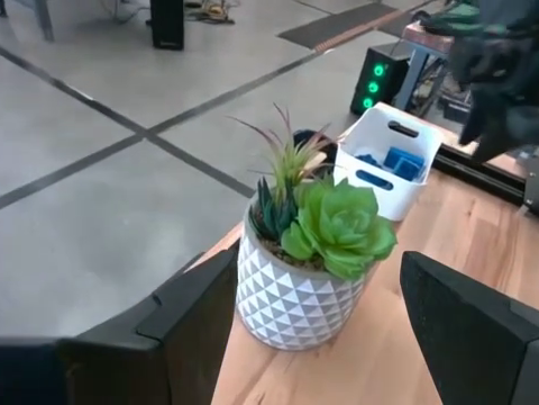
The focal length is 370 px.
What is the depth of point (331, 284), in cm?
29.8
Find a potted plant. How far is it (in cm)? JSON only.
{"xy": [317, 237], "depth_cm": 28.8}
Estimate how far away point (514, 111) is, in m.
0.363
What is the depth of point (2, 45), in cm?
267.1
